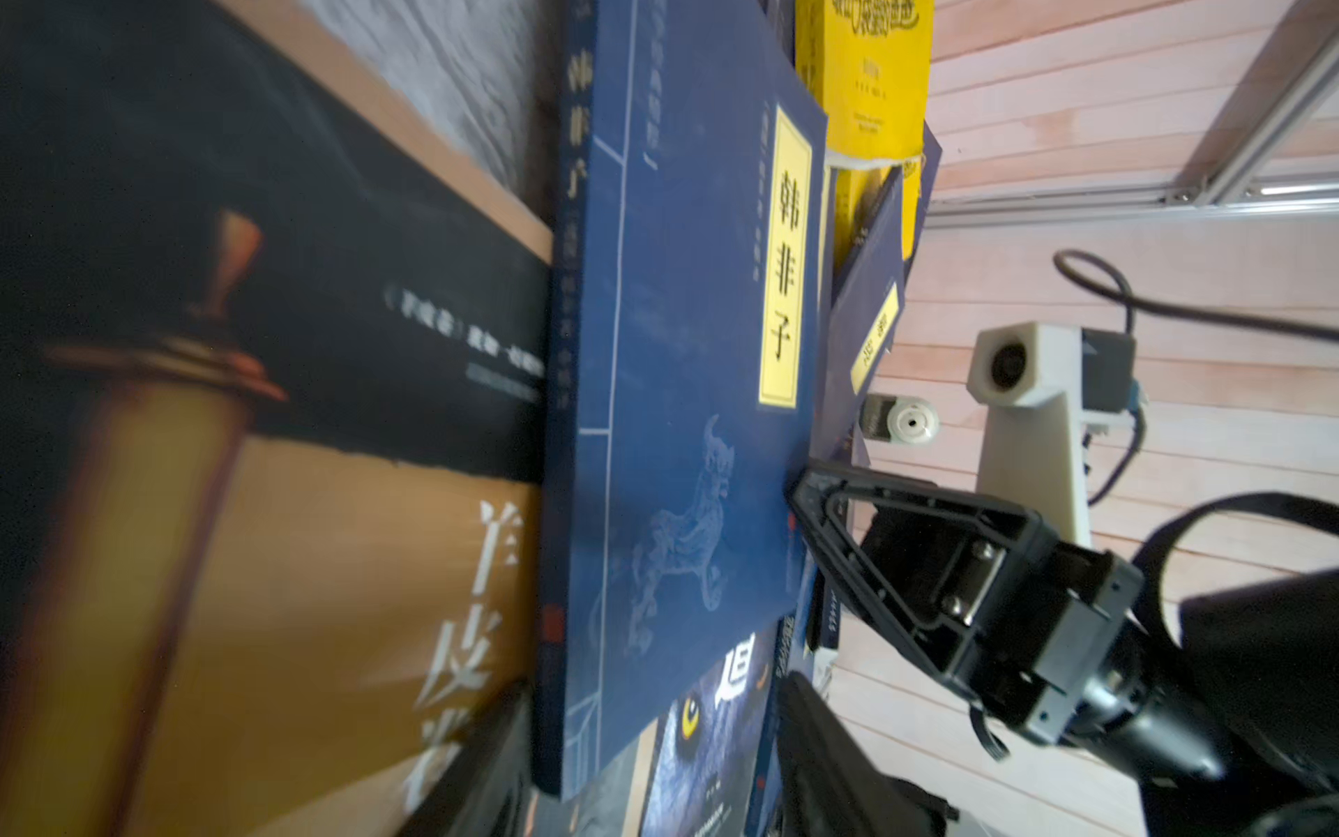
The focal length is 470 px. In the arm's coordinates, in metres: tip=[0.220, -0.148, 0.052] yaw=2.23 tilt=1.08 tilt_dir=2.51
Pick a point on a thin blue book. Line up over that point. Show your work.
Thin blue book: at (685, 326)
Going straight down, the gripper lands at: (608, 671)
Error right in the picture ≈ 0.038 m
Error up in the picture ≈ 0.068 m
Picture right, in the arm's axes = (cos(yaw), sin(yaw)) = (cos(2.23), sin(2.23)) = (-0.612, 0.790)
Picture up, in the arm's axes = (-sin(yaw), cos(yaw)) = (-0.790, -0.612)
Move = error right × picture right + error up × picture up = 0.038 × (-0.612, 0.790) + 0.068 × (-0.790, -0.612) = (-0.077, -0.012) m
New position = tip + move = (0.220, -0.148) + (-0.077, -0.012) = (0.143, -0.160) m
Distance to move = √((-0.077)² + (-0.012)²) = 0.078 m
Lined up before the move (within 0.02 m)? 0.078 ≥ 0.02, so no
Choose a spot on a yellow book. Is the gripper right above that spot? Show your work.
Yellow book: at (862, 42)
Going straight down, the gripper lands at: (608, 671)
Error right in the picture ≈ 0.196 m
Error up in the picture ≈ 0.187 m
Picture right, in the arm's axes = (cos(yaw), sin(yaw)) = (cos(2.23), sin(2.23)) = (-0.612, 0.790)
Picture up, in the arm's axes = (-sin(yaw), cos(yaw)) = (-0.790, -0.612)
Move = error right × picture right + error up × picture up = 0.196 × (-0.612, 0.790) + 0.187 × (-0.790, -0.612) = (-0.268, 0.040) m
New position = tip + move = (0.220, -0.148) + (-0.268, 0.040) = (-0.048, -0.108) m
Distance to move = √((-0.268)² + 0.040²) = 0.271 m
Lined up (within 0.02 m)? 0.271 ≥ 0.02, so no
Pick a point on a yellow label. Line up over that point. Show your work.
Yellow label: at (792, 155)
Going straight down, the gripper lands at: (608, 671)
Error right in the picture ≈ 0.112 m
Error up in the picture ≈ 0.123 m
Picture right, in the arm's axes = (cos(yaw), sin(yaw)) = (cos(2.23), sin(2.23)) = (-0.612, 0.790)
Picture up, in the arm's axes = (-sin(yaw), cos(yaw)) = (-0.790, -0.612)
Move = error right × picture right + error up × picture up = 0.112 × (-0.612, 0.790) + 0.123 × (-0.790, -0.612) = (-0.166, 0.013) m
New position = tip + move = (0.220, -0.148) + (-0.166, 0.013) = (0.054, -0.135) m
Distance to move = √((-0.166)² + 0.013²) = 0.167 m
Lined up before the move (within 0.02 m)? 0.167 ≥ 0.02, so no
